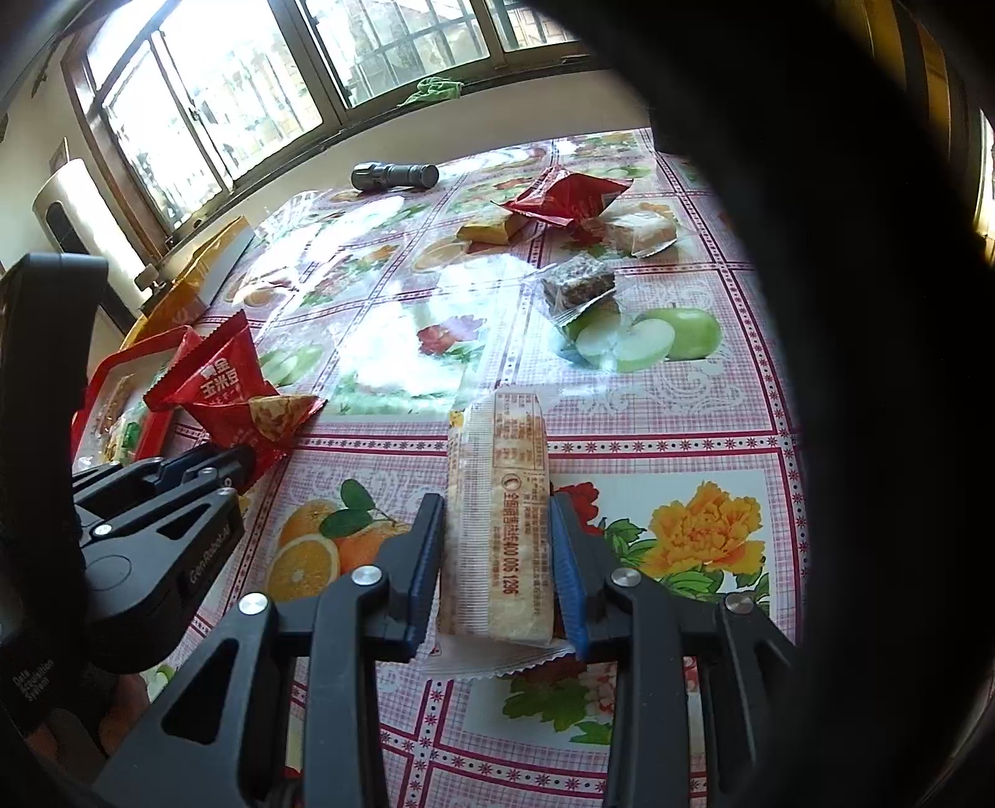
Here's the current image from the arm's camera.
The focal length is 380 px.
(1) How far does the camera sit from the long pale wafer pack?
Solution: 4.2 inches
(2) Am I right that the long pale wafer pack is wider than 3 inches?
Solution: no
